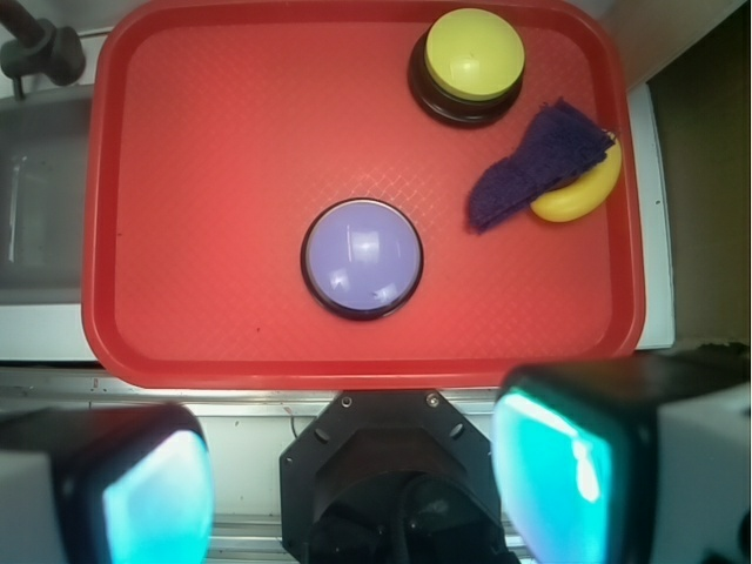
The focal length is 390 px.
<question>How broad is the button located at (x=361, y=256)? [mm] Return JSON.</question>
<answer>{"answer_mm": 80}</answer>
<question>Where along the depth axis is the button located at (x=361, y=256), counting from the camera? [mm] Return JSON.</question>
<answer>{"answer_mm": 254}</answer>
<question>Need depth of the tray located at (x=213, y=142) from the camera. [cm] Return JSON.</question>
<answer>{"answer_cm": 29.0}</answer>
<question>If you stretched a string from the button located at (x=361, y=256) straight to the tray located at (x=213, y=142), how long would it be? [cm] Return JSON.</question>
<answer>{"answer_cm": 14.8}</answer>
